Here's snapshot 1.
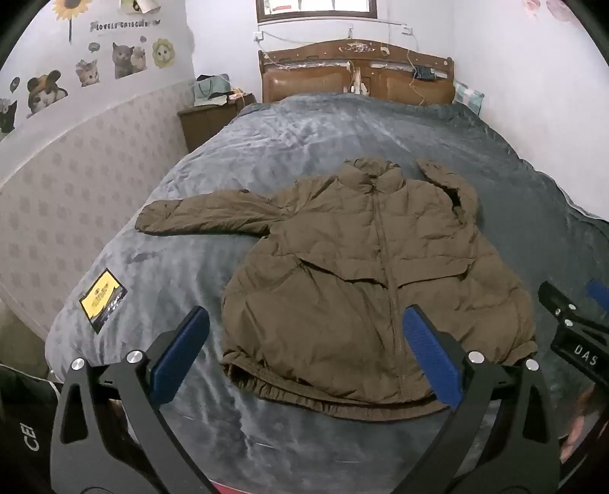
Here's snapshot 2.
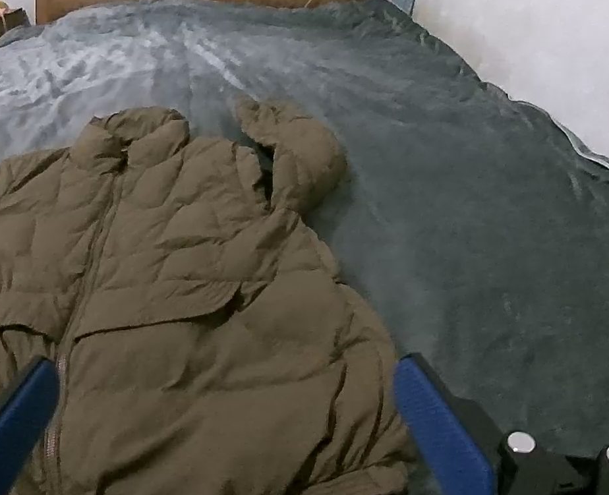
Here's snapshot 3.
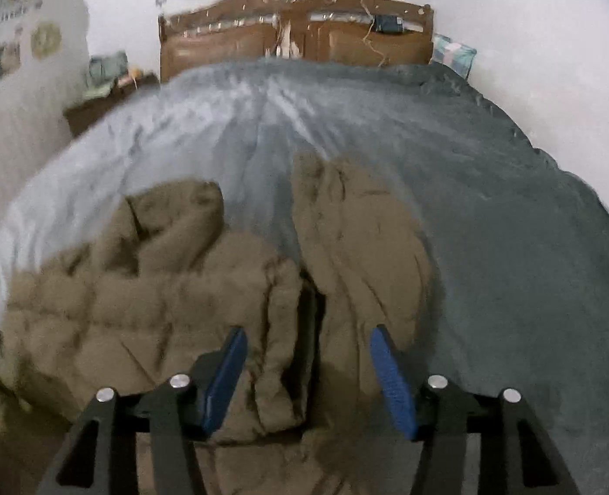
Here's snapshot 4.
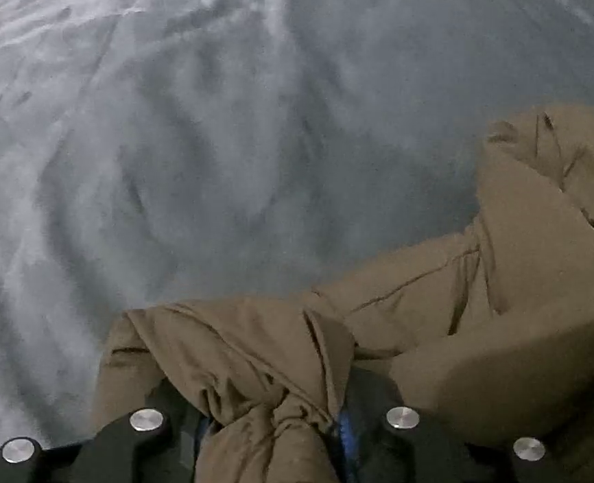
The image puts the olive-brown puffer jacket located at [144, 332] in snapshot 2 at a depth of 32.7 cm.
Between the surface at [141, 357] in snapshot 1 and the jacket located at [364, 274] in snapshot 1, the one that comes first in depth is the surface at [141, 357] in snapshot 1.
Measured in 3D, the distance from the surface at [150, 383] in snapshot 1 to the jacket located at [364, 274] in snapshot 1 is 33.9 cm.
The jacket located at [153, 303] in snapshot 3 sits 20.6 cm from the camera.
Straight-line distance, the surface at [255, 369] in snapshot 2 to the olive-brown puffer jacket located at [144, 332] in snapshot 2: 10.2 cm.
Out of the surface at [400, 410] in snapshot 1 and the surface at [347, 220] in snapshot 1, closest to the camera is the surface at [400, 410] in snapshot 1.
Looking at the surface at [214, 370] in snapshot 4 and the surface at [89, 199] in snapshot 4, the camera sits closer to the surface at [214, 370] in snapshot 4.
